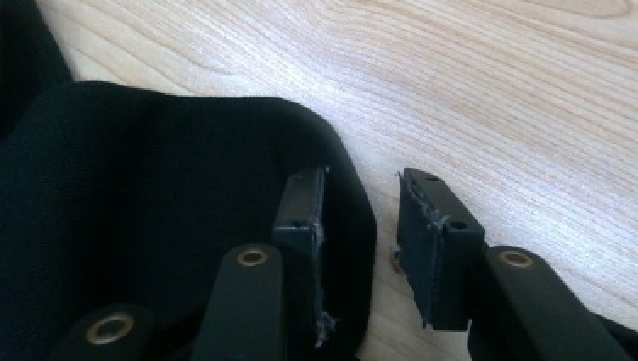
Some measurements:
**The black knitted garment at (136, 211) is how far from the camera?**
9.7 centimetres

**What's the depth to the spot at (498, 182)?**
11.4 centimetres

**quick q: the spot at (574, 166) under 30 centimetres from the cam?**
yes

